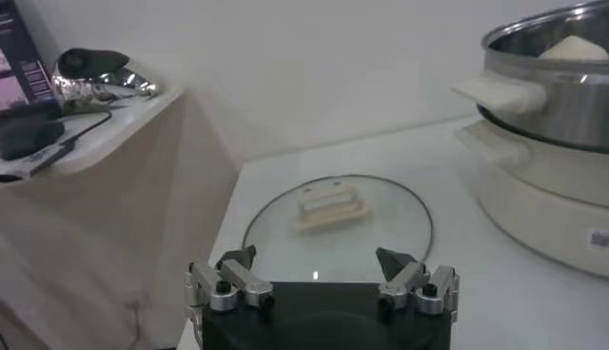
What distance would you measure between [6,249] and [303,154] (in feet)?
3.05

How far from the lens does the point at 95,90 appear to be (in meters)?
0.58

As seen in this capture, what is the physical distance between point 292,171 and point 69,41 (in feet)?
1.71

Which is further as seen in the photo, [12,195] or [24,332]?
[24,332]

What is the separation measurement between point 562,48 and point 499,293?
0.968 ft

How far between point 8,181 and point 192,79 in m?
0.39

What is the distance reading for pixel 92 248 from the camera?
896 mm

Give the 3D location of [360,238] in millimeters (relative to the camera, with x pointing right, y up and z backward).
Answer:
(77, -88, -445)

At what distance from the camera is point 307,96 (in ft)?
2.21

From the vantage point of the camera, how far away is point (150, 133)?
0.72 metres

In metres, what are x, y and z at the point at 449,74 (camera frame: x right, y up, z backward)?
(0.299, 0.211, -0.648)

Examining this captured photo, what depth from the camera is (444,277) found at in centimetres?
16.8

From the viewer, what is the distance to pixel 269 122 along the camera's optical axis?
0.70 m

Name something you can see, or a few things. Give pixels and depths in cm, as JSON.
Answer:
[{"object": "cover", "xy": [286, 238], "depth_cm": 47.7}]

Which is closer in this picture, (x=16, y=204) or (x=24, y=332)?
(x=16, y=204)

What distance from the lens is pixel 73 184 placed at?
0.79m

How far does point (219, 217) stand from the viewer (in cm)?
83.5

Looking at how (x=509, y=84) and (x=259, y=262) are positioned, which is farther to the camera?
(x=259, y=262)
